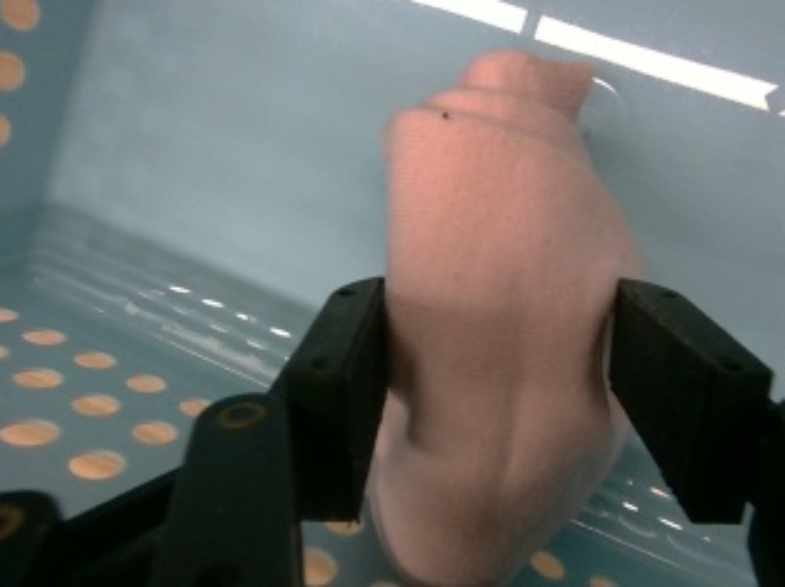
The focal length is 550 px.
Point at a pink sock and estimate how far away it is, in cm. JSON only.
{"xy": [493, 276], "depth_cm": 7.8}
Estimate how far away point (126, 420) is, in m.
0.12
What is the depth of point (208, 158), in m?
0.15
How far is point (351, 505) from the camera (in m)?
0.07
